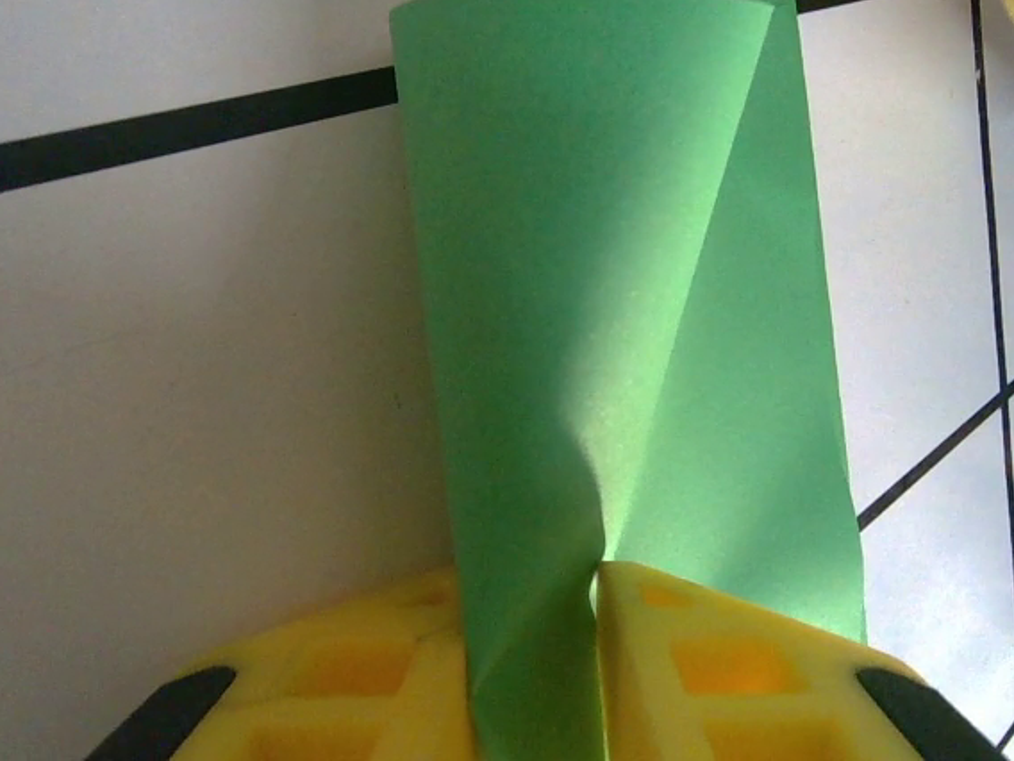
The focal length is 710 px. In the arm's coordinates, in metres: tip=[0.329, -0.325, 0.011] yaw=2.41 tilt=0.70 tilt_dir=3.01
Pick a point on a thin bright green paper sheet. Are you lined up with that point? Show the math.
Thin bright green paper sheet: pixel (693, 422)
Spot straight below the gripper: (539, 593)
Error right in the image: about 0.030 m
Error up in the image: about 0.019 m
Image right, in the arm's axes = (cos(yaw), sin(yaw)) = (cos(2.41), sin(2.41)) = (-0.744, 0.668)
Image up, in the arm's axes = (-sin(yaw), cos(yaw)) = (-0.668, -0.744)
Move = error right * image right + error up * image up = 0.030 * (-0.744, 0.668) + 0.019 * (-0.668, -0.744) = (-0.035, 0.006) m
Goal = tip + move = (0.329, -0.325) + (-0.035, 0.006) = (0.294, -0.319) m
Distance to move = sqrt((-0.035)^2 + 0.006^2) = 0.036 m
Lined up (within 0.02 m)? 0.036 >= 0.02, so no
